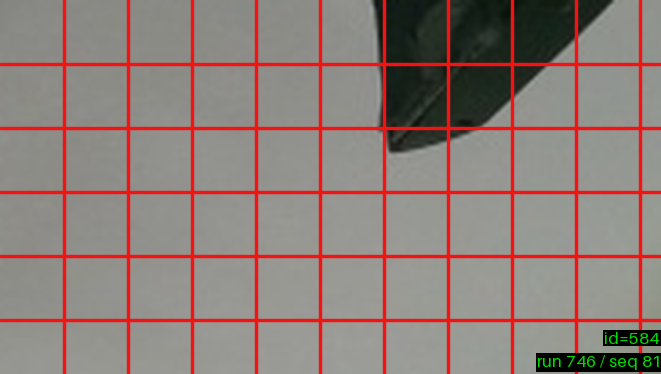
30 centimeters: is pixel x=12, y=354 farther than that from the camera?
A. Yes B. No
B.
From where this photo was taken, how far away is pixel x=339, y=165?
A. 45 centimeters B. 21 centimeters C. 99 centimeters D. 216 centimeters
B.
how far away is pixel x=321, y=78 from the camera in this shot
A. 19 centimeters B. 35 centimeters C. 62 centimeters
A.
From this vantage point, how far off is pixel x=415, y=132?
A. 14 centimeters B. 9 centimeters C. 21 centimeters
B.
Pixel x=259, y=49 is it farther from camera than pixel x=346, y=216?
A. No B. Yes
A.
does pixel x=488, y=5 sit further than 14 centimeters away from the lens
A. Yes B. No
B.
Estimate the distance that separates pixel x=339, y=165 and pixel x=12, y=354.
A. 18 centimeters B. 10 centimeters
B.
